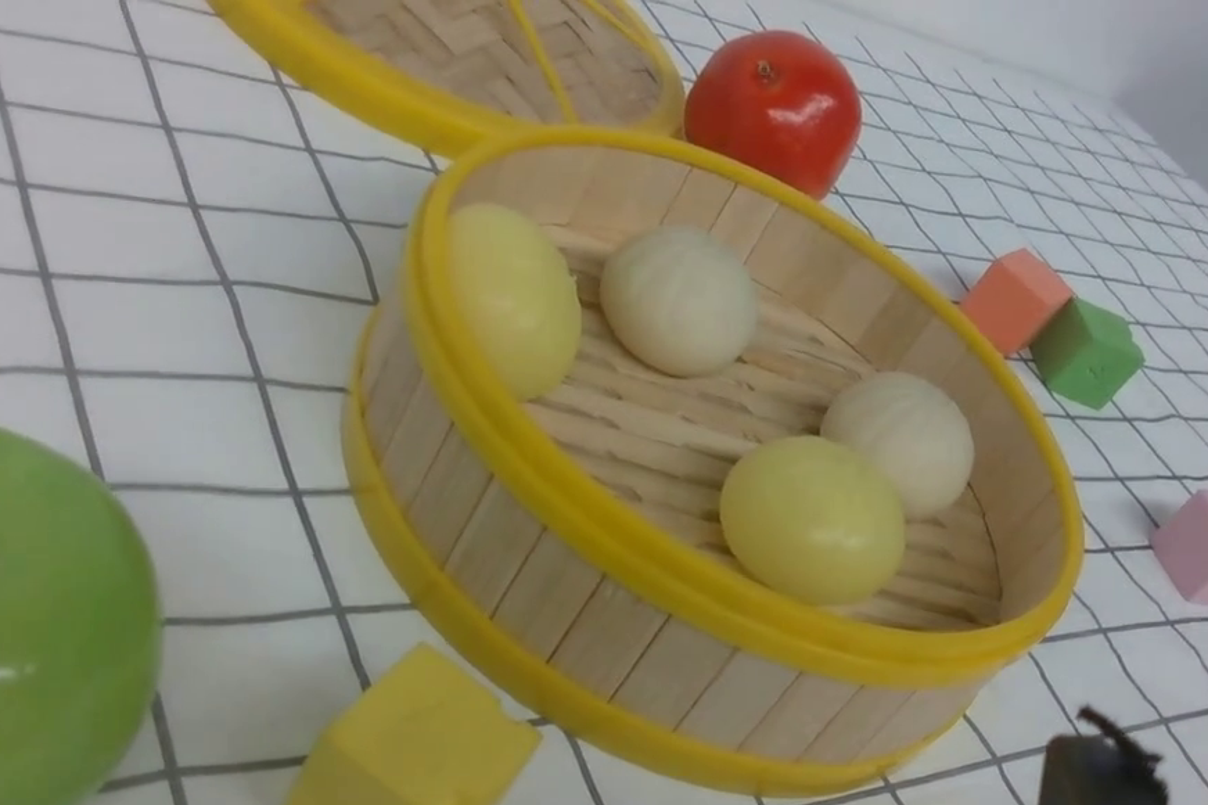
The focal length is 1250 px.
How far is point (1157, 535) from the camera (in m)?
0.54
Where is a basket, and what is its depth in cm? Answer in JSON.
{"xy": [538, 503], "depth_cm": 28.6}
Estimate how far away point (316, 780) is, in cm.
25.0
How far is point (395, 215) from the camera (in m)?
0.43
